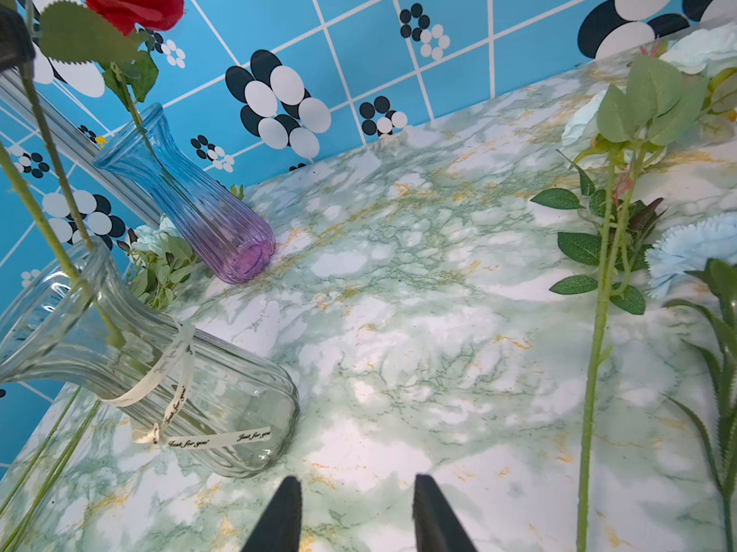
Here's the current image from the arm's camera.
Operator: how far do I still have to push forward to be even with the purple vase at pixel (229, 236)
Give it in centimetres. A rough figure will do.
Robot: 39
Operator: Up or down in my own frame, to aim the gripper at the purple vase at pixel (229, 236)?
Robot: down
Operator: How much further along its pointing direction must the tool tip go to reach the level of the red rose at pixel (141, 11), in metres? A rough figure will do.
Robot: 0.23
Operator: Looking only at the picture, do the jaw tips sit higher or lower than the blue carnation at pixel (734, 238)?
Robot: lower
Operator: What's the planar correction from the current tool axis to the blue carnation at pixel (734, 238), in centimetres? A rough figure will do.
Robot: 22 right, 3 up
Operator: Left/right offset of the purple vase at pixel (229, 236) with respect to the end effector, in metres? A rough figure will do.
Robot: 0.16 left
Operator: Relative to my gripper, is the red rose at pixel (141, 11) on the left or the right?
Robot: left
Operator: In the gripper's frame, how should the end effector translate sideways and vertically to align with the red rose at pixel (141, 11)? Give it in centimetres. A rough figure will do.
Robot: 14 left, 14 up
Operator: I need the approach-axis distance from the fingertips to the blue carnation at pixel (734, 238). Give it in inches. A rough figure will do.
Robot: 5
